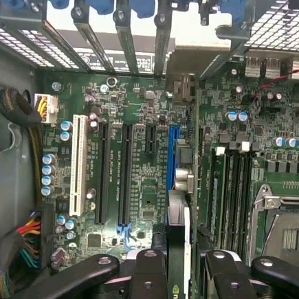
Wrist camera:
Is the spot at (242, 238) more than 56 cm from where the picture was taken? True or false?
false

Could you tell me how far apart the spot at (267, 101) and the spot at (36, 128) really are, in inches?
8 in

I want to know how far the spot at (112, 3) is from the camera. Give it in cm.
13 cm

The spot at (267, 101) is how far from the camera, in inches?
9 in

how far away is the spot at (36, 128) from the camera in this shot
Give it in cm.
23 cm

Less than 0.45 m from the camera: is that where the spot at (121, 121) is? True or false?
true

